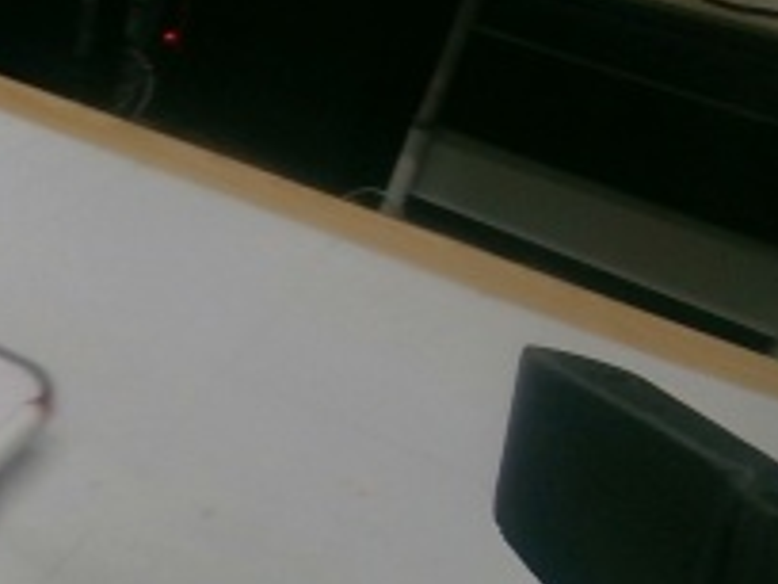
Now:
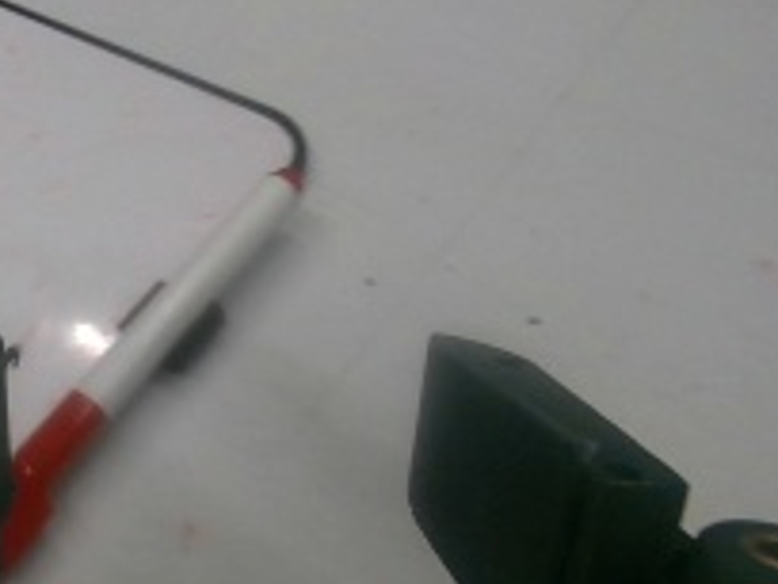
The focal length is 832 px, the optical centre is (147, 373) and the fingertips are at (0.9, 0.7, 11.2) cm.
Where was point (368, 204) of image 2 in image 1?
[92, 431]
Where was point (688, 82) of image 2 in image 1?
[302, 368]
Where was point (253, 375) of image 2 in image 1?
[7, 546]
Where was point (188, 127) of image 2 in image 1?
out of view
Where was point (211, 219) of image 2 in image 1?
out of view
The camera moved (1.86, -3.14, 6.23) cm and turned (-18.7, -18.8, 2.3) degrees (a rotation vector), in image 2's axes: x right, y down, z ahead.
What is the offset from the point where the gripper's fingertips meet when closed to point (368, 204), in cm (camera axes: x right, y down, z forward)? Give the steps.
Same point in image 1: (92, 431)
Lens distortion: small
Corrected for the turn = (92, 431) rotated by (18.7, 18.8, -2.3) degrees = (372, 146)
Shift in y = 146 - 204 = -58 px
Pixels from centre = 146 - 373 = -227 px
Depth = (focal length · move down - pixels from centre · move ahead) / shift = (832 · (-3.14) - (-227) · 6.23) / (-58) = (-2612.48 - (-1414.21)) / (-58) = -1198.27 / (-58) = 20.7 cm
Right of the camera = (x - centre x) · depth / focal length = (368 - 147) · 20.7 / 832 = 5.5 cm
Down from the camera = (y - centre y) · depth / focal length = (204 - 373) · 20.7 / 832 = -4.2 cm
Offset = (right, down, depth) - fingertips = (5.5, -4.2, 20.7) - (0.9, 0.7, 11.2) = (4.6, -4.9, 9.5) cm
Between the fingers? no
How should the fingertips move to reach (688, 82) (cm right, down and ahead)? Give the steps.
Same point in image 1: (302, 368)
Lens distortion: too large to triangulate
Depth by eye ≈ 22.4 cm
Right of the camera = (x - centre x) · depth / focal length = (688 - 147) · 22.4 / 832 = 14.6 cm
Down from the camera = (y - centre y) · depth / focal length = (82 - 373) · 22.4 / 832 = -7.8 cm
Offset = (right, down, depth) - fingertips = (14.6, -7.8, 22.4) - (0.9, 0.7, 11.2) = (13.7, -8.5, 11.2) cm
Between the fingers? no
